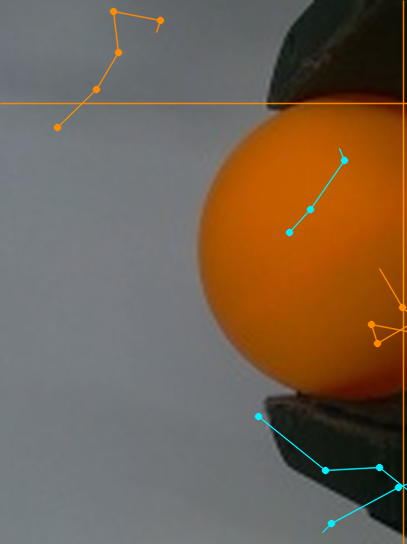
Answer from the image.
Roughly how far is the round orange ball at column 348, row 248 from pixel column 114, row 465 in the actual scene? approx 28.1 centimeters
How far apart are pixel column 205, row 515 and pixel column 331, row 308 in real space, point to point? About 26.3 centimeters apart.
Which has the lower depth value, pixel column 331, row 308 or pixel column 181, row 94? Pixel column 331, row 308 is closer to the camera.
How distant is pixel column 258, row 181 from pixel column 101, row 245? Just about 25.3 centimeters.
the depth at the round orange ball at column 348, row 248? About 7.4 centimeters.
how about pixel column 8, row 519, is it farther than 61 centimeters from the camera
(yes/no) No.
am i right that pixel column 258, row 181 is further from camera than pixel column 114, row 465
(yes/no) No.
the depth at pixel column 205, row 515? Looks like 31.7 centimeters.
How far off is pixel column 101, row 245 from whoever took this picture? Somewhere near 32.9 centimeters.
